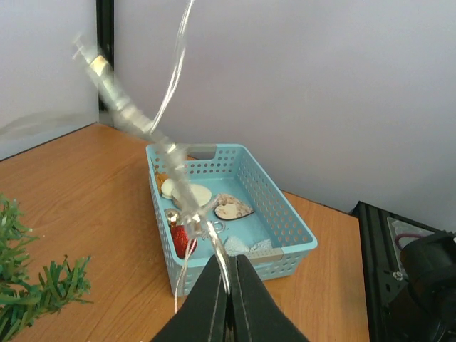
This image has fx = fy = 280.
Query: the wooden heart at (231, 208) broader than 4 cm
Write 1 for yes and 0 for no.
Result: 1
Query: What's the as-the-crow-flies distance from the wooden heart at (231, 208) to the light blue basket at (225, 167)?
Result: Approximately 11.1 cm.
